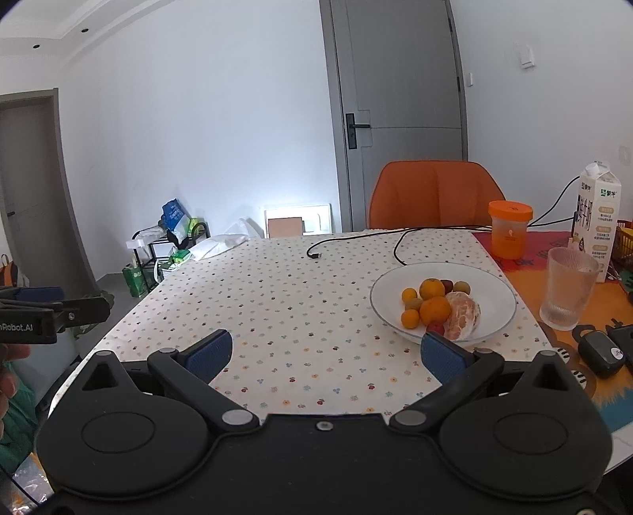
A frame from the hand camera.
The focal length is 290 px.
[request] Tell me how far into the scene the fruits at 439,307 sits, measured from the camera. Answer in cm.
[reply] 36.0 centimetres.
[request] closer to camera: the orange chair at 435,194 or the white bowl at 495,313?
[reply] The white bowl.
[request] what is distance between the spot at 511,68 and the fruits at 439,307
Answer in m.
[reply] 1.320 metres.
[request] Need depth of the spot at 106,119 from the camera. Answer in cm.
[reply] 180.2 centimetres.
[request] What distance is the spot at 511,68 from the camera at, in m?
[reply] 0.938 metres.
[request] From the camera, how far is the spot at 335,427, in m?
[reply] 0.054 metres.
